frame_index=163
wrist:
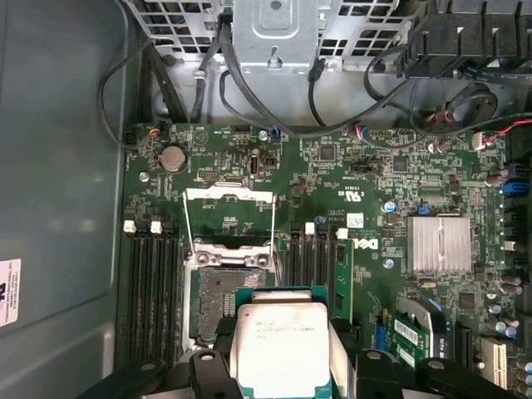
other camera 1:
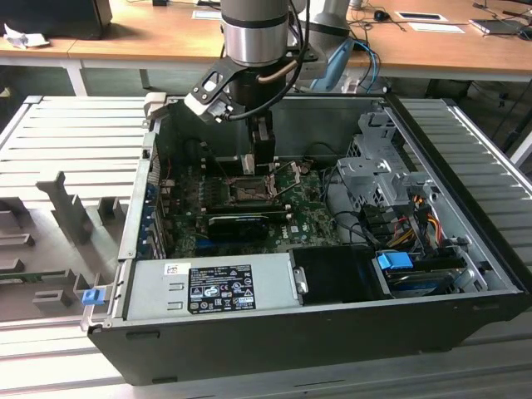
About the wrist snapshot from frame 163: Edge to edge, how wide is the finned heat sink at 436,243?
Roughly 0.045 metres
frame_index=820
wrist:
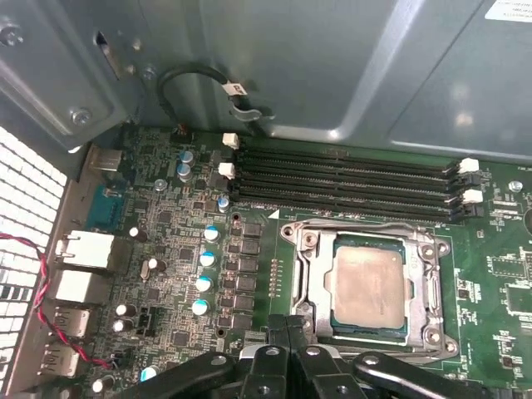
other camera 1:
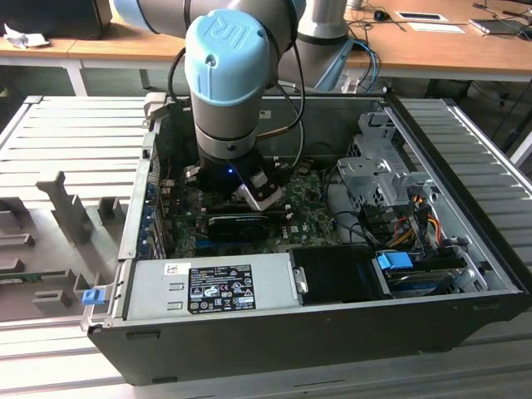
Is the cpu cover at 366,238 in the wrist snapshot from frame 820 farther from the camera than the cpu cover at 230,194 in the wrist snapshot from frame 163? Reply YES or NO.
NO
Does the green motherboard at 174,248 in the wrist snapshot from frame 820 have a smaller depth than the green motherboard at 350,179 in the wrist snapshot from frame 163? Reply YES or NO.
YES
